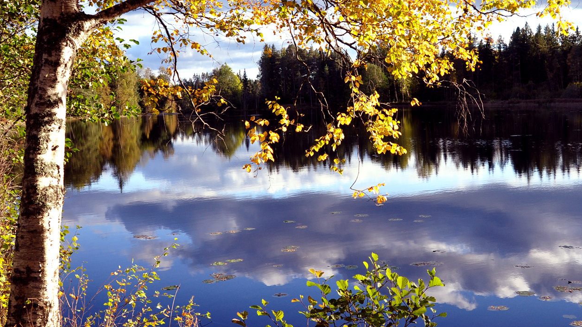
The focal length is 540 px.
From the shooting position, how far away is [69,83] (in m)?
6.52

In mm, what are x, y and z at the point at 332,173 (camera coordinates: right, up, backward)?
(1872, -463, -23818)

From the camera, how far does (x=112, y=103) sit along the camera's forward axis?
7023 millimetres

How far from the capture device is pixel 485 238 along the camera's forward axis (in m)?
12.5

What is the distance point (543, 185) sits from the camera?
18413 mm

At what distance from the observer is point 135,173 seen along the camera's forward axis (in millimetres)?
26899

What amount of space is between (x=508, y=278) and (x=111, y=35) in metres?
7.83

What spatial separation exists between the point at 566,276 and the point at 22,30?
938 cm

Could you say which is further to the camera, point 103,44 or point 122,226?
point 122,226

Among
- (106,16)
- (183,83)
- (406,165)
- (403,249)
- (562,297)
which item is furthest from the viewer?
(406,165)

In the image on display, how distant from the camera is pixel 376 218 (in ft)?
49.0

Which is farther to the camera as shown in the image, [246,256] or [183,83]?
[246,256]

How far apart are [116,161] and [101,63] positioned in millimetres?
25615

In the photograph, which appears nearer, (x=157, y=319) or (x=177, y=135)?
(x=157, y=319)

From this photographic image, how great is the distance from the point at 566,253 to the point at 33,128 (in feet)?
34.2

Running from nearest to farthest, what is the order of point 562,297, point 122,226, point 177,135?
1. point 562,297
2. point 122,226
3. point 177,135

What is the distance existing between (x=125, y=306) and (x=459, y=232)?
8.03 metres

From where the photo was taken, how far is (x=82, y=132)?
187ft

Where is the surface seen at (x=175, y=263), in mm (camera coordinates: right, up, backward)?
(-2431, -2124, -11831)

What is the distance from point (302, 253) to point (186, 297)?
3106 mm

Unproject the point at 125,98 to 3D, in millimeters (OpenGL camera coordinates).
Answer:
(-2160, 861, -7393)

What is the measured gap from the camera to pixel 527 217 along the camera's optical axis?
1415 cm

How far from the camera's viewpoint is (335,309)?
12.5 ft
